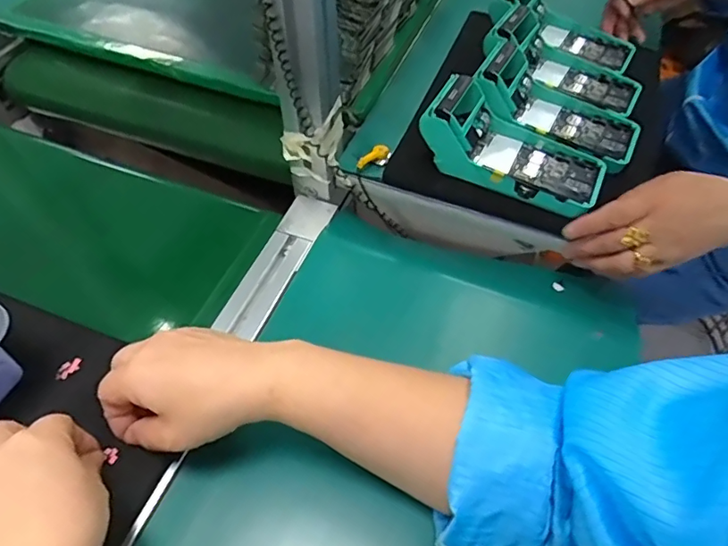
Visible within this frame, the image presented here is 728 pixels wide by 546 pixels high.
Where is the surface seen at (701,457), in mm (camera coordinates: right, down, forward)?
(155, 84, 235)

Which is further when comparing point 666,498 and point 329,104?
point 329,104

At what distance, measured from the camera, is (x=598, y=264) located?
444mm

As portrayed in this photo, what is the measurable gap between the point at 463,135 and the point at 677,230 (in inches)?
7.63

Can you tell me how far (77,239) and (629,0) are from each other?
32.37 inches

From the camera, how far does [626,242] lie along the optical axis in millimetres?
419

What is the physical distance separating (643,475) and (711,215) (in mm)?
260

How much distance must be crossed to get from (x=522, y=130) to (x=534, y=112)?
5.6cm

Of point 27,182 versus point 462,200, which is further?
point 27,182

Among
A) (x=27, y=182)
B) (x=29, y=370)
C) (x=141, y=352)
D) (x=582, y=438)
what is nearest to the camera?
(x=582, y=438)

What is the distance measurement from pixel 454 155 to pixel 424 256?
104 mm

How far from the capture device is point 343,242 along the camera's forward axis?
517 mm

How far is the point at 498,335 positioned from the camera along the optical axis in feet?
1.674

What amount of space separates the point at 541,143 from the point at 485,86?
7.9 cm

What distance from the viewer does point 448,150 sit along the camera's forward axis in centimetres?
47.8

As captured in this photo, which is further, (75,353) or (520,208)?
(520,208)

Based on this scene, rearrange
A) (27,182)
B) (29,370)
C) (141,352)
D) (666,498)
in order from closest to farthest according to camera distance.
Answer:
(666,498)
(141,352)
(29,370)
(27,182)

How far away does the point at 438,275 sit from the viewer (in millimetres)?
505

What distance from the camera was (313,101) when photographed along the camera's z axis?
44.2 centimetres

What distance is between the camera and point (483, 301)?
19.67 inches

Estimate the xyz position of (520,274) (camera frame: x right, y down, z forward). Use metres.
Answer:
(0.151, 0.002, 0.496)

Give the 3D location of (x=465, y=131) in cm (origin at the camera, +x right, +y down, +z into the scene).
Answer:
(9.4, -12.9, 47.1)

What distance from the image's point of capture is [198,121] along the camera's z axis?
2.058 feet
